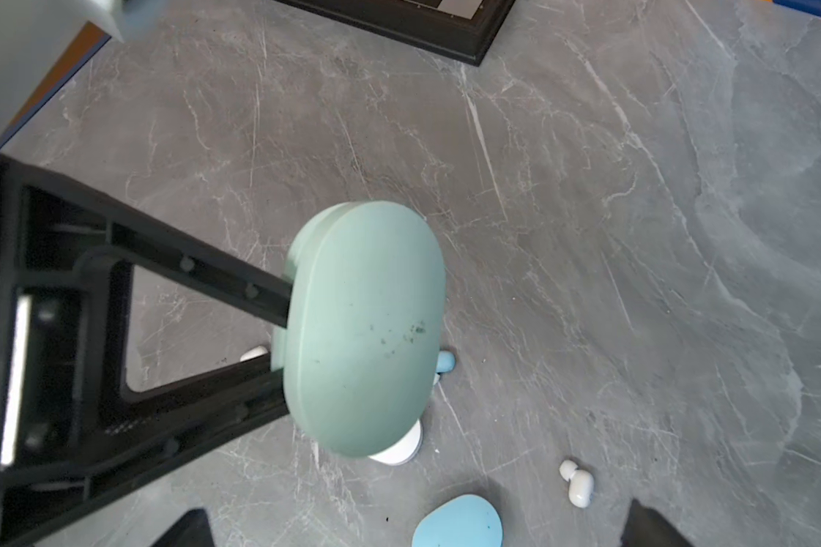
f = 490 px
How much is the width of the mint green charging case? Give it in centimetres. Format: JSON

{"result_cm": 3.8}

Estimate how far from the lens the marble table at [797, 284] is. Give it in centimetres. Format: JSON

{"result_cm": 37.1}

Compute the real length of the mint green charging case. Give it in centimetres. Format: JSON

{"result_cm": 6.2}

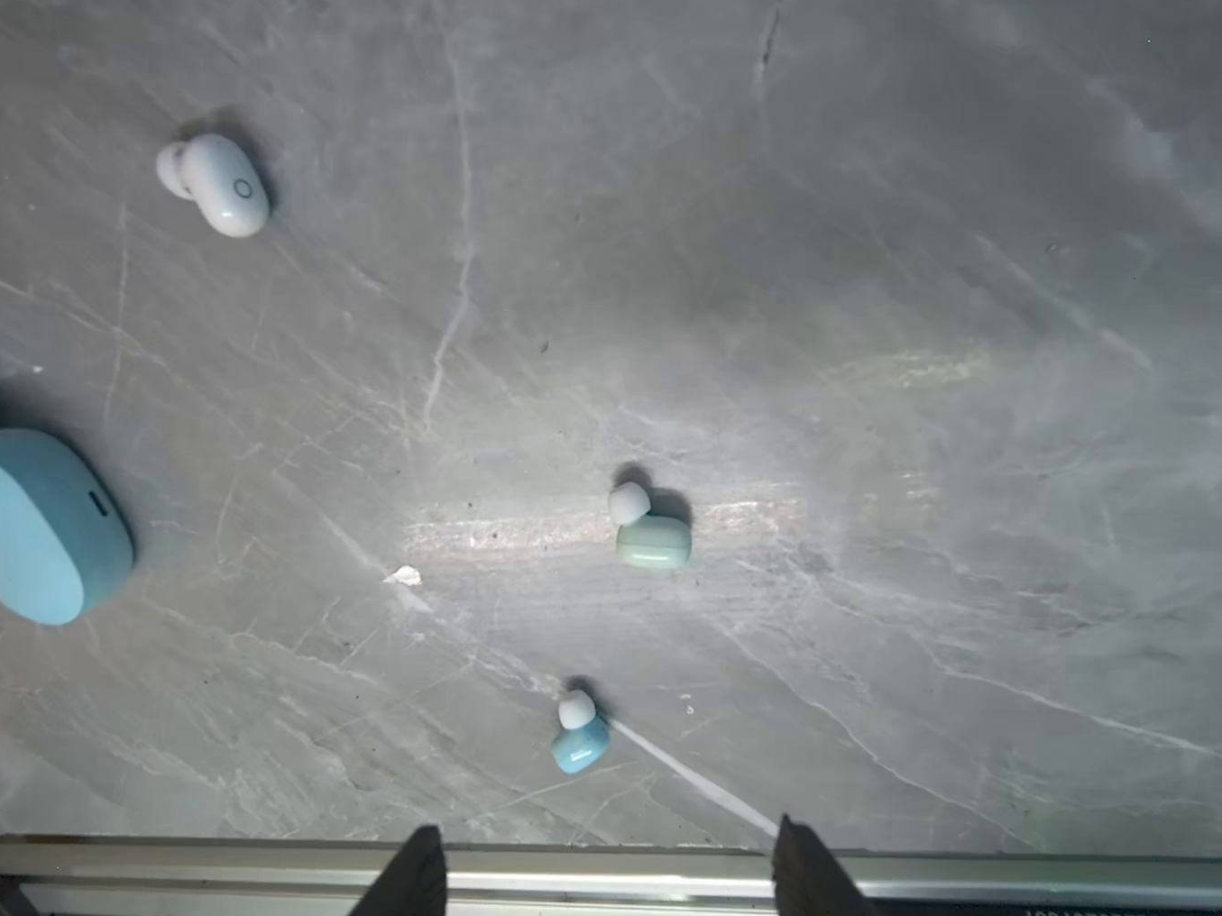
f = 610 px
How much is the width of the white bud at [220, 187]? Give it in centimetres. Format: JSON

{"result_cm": 1.7}

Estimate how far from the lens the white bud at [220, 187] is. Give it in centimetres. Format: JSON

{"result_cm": 14.6}

